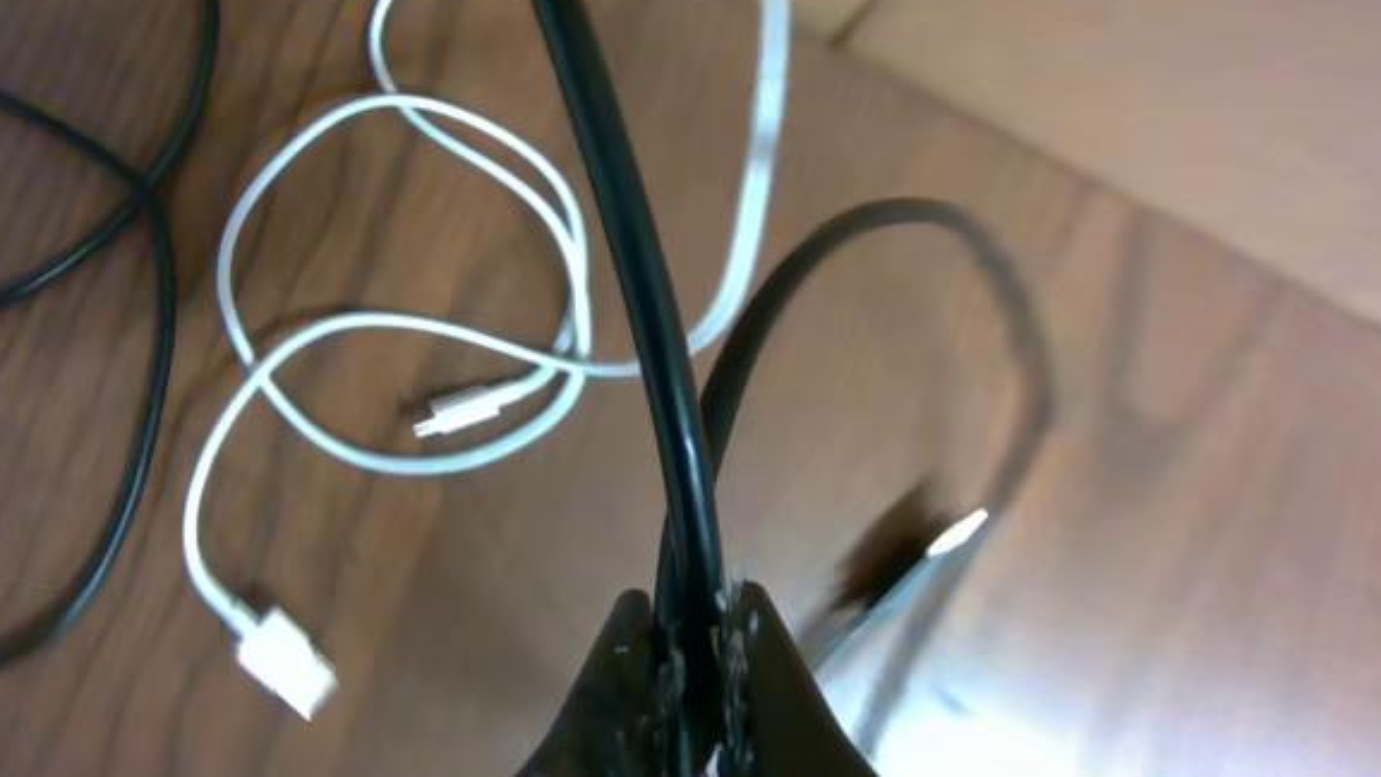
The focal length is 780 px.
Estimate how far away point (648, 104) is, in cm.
24.3
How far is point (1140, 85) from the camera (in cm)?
21.9
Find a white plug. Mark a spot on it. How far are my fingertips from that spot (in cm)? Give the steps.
Where the fingertips would meet: at (671, 678), depth ≈ 9.5 cm
White plug: at (284, 663), depth ≈ 21.1 cm
Forward = object depth − fingertip depth = 21.1 − 9.5 = 11.6 cm
Right of the fingertips ≈ -10.6 cm
Down from the fingertips ≈ 3.9 cm
Straight-line distance = √(forward² + right² + down²) = √(11.6² + (-10.6)² + 3.9²) = 16.2 cm
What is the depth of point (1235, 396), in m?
0.28
